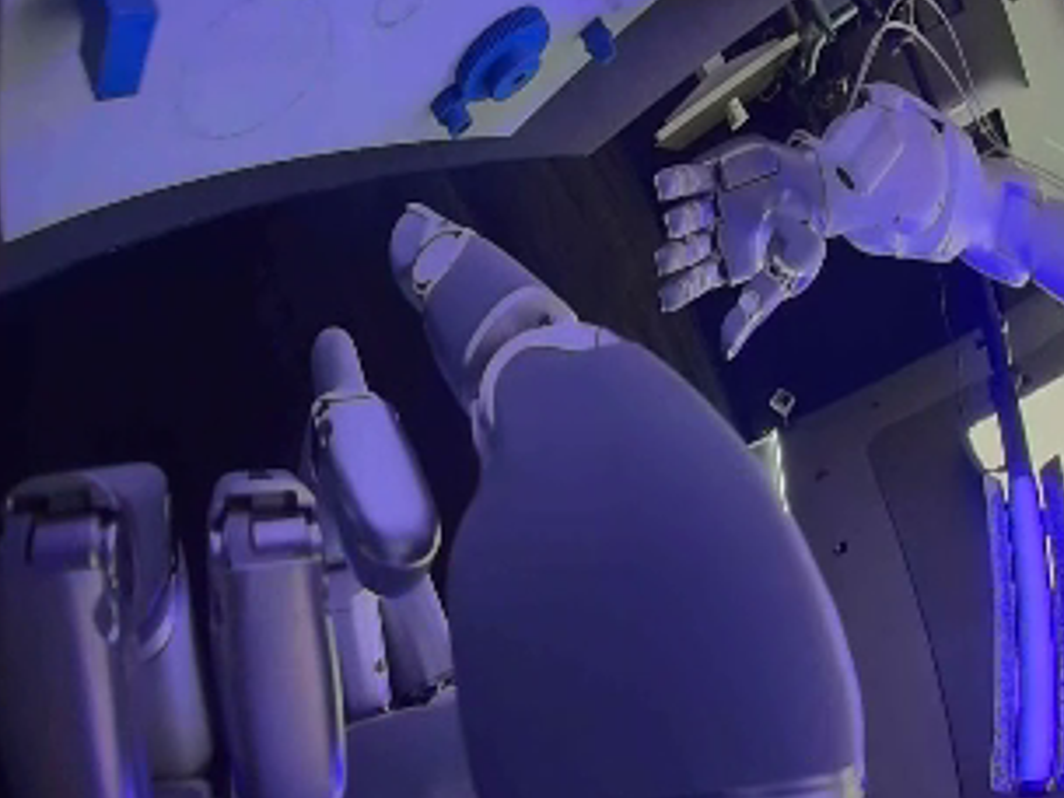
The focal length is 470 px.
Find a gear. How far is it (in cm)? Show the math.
Location: (495, 57)
Opposite edges: (464, 97), (543, 17)
Size in the image = √((543 − 464)² + (97 − 17)²) = 112 px
True size ≈ 5.8 cm
Distance from the camera = focal length × true size / size in the image = 470 × 5.8 / 112 = 24.3 cm
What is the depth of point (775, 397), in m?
2.531
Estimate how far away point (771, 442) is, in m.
2.523
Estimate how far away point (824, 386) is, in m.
2.374
